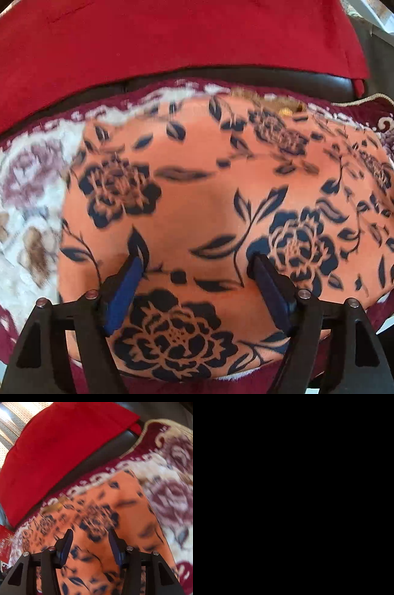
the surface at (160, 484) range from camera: 16.5 centimeters.
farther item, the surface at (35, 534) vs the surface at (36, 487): The surface at (36, 487).
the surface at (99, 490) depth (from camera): 19.6 centimeters.
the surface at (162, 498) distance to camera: 14.5 centimeters.
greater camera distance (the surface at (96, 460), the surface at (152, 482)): The surface at (96, 460).
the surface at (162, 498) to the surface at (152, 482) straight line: 5.0 centimeters.
